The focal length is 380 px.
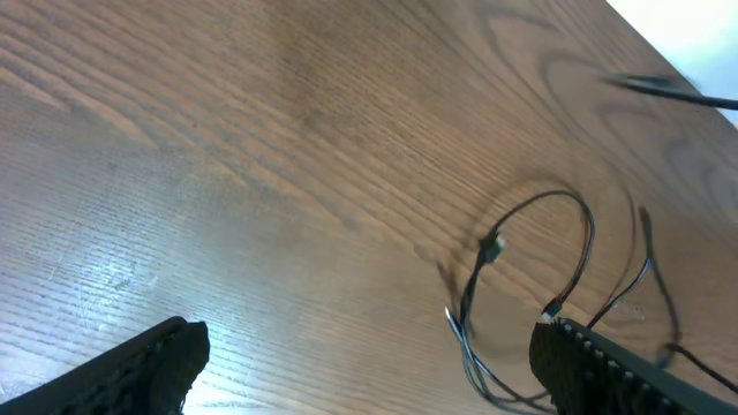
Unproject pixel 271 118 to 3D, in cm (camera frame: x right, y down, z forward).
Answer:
(-8.3, -7.5, 31.1)

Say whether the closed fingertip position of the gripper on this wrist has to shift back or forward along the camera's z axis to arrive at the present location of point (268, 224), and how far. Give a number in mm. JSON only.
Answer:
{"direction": "forward", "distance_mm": 227}

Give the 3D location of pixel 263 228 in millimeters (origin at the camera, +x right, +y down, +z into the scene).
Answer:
(-93, 18, 322)

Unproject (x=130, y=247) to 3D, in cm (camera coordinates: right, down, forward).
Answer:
(-18.6, 3.0, 28.8)

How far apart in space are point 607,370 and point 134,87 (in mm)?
323

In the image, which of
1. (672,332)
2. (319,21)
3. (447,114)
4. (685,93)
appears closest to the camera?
(319,21)

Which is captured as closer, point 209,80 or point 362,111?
point 209,80

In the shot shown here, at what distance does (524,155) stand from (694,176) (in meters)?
0.31

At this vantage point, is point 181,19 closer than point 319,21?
Yes

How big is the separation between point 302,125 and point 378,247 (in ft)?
0.44

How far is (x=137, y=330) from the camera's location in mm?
298

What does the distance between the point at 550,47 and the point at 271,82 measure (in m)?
0.30

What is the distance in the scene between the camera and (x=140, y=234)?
0.948 feet

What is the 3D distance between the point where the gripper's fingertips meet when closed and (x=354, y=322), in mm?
281

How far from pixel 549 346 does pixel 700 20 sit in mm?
490

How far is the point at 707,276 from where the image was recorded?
0.56 meters

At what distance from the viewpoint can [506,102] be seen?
39.2 centimetres

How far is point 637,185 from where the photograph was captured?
1.582 feet

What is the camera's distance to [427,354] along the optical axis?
1.314 ft

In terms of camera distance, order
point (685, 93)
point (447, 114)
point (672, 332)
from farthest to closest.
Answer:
point (672, 332), point (685, 93), point (447, 114)

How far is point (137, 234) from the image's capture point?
288mm

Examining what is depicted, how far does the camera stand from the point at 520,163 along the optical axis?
1.344 ft

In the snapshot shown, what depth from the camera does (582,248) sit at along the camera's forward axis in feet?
1.51

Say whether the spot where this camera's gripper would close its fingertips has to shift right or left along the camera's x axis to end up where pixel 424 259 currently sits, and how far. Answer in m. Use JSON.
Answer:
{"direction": "right", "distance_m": 0.055}

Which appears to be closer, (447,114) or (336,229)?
(336,229)

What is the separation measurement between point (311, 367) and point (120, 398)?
30.7 centimetres

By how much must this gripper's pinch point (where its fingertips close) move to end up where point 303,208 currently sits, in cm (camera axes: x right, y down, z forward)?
(-5.9, -3.4, 23.6)
